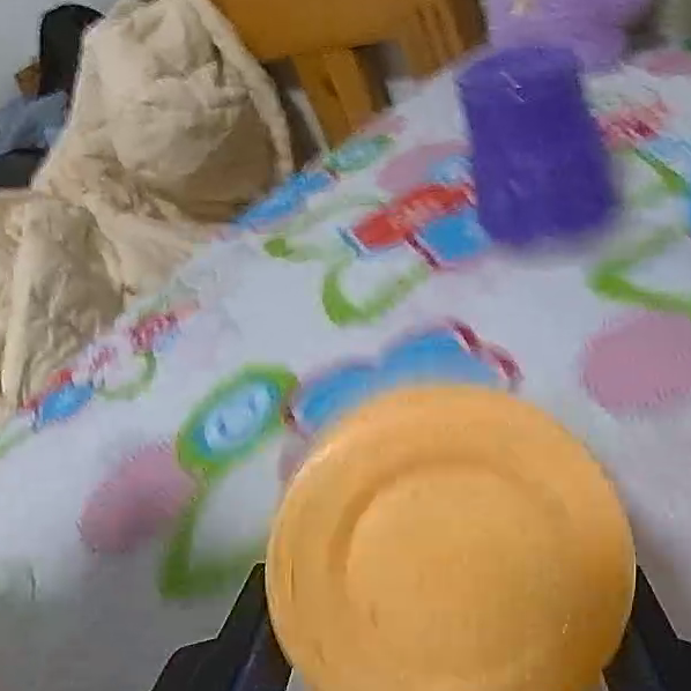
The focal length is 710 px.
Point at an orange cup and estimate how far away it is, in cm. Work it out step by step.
Position in the image: (447, 578)
Endpoints: (286, 484), (614, 656)
Size in the image = sqrt((614 - 286)**2 + (656 - 484)**2) = 370 px
Physical size ~ 5.5 cm
Distance from the camera = focal length * physical size / size in the image = 710 * 5.5 / 370 = 10.6 cm
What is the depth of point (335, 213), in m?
0.394
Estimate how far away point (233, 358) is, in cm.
31.1
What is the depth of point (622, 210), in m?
0.312
